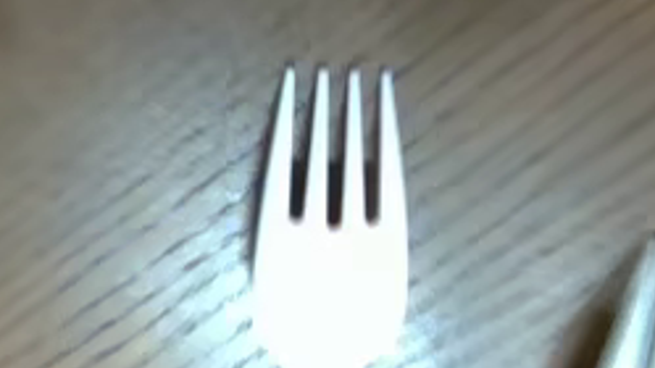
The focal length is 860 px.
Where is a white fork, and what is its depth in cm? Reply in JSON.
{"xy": [327, 269], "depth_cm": 15.3}
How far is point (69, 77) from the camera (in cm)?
14.0
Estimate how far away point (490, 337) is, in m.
0.158
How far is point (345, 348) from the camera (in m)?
0.159
